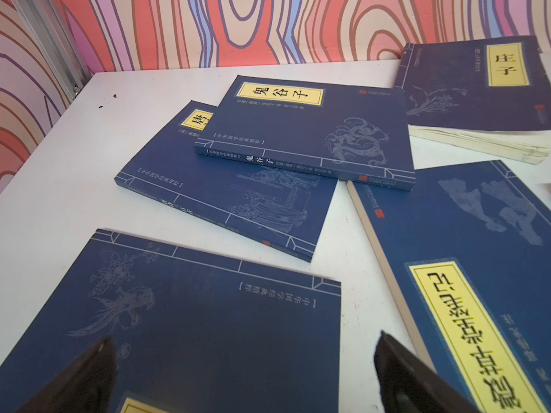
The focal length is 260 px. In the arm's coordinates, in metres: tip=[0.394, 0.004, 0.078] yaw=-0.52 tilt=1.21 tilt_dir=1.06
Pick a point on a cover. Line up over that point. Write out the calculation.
Cover: pixel (271, 204)
Where the gripper would land: (247, 387)
Gap right in the image: about 0.021 m
Gap up in the image: about 0.116 m
Image right, in the arm's axes = (cos(yaw), sin(yaw)) = (cos(-0.52), sin(-0.52)) = (0.868, -0.497)
Image up, in the arm's axes = (-sin(yaw), cos(yaw)) = (0.497, 0.868)
Move = gap right * image right + gap up * image up = 0.021 * (0.868, -0.497) + 0.116 * (0.497, 0.868) = (0.076, 0.090) m
Target = tip + move = (0.394, 0.004) + (0.076, 0.090) = (0.470, 0.094) m
Length of the move = sqrt(0.076^2 + 0.090^2) = 0.118 m
Lined up before moving (within 0.02 m)? 0.118 >= 0.02, so no
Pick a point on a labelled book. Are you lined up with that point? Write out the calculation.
Labelled book: pixel (331, 131)
Where the gripper would land: (247, 387)
Gap right in the image: about 0.081 m
Gap up in the image: about 0.184 m
Image right, in the arm's axes = (cos(yaw), sin(yaw)) = (cos(-0.52), sin(-0.52)) = (0.868, -0.497)
Image up, in the arm's axes = (-sin(yaw), cos(yaw)) = (0.497, 0.868)
Move = gap right * image right + gap up * image up = 0.081 * (0.868, -0.497) + 0.184 * (0.497, 0.868) = (0.162, 0.119) m
Target = tip + move = (0.394, 0.004) + (0.162, 0.119) = (0.556, 0.123) m
Length of the move = sqrt(0.162^2 + 0.119^2) = 0.201 m
Lined up (within 0.02 m)? 0.201 >= 0.02, so no
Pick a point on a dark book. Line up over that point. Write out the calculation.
Dark book: pixel (478, 90)
Where the gripper would land: (247, 387)
Gap right in the image: about 0.239 m
Gap up in the image: about 0.231 m
Image right, in the arm's axes = (cos(yaw), sin(yaw)) = (cos(-0.52), sin(-0.52)) = (0.868, -0.497)
Image up, in the arm's axes = (-sin(yaw), cos(yaw)) = (0.497, 0.868)
Move = gap right * image right + gap up * image up = 0.239 * (0.868, -0.497) + 0.231 * (0.497, 0.868) = (0.322, 0.082) m
Target = tip + move = (0.394, 0.004) + (0.322, 0.082) = (0.716, 0.086) m
Length of the move = sqrt(0.322^2 + 0.082^2) = 0.332 m
Lined up before moving (within 0.02 m)? 0.332 >= 0.02, so no
